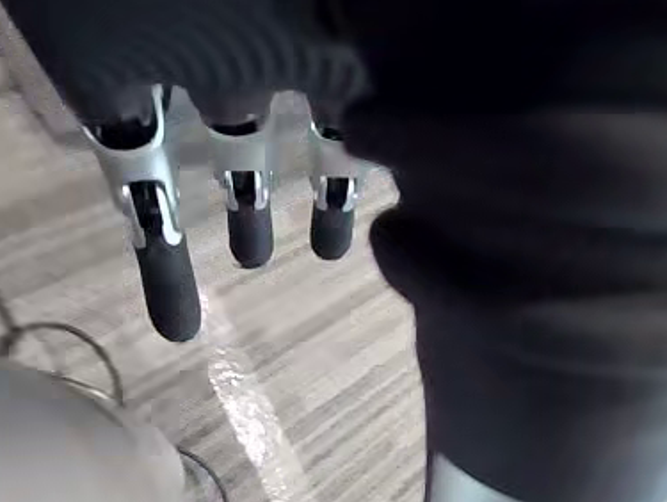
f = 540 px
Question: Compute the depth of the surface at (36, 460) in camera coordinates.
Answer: Roughly 116 mm.

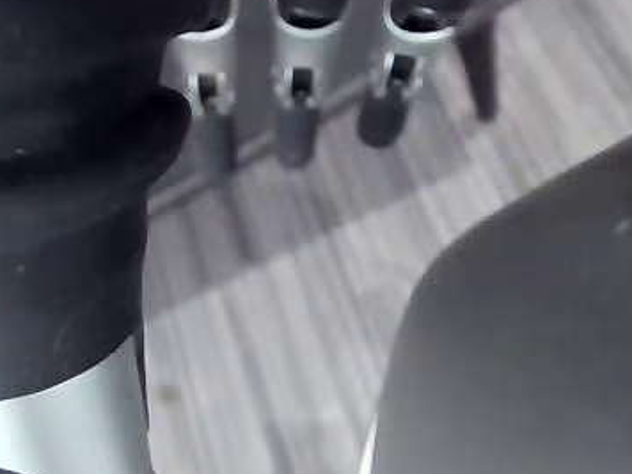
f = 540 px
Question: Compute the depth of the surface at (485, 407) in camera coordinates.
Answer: Roughly 102 mm.

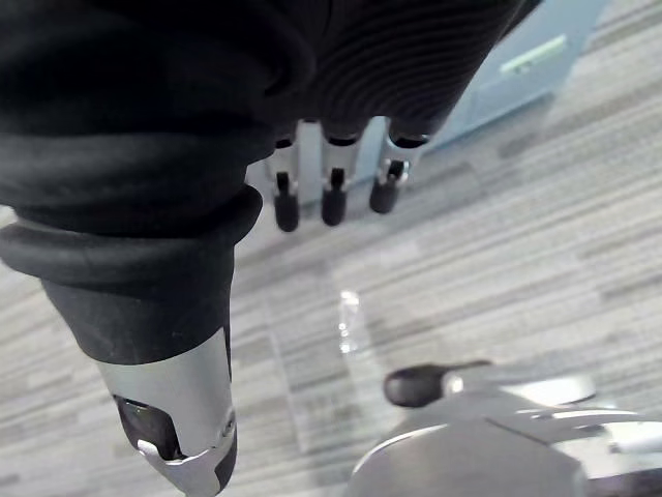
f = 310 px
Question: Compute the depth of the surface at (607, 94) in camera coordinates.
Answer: Roughly 511 mm.

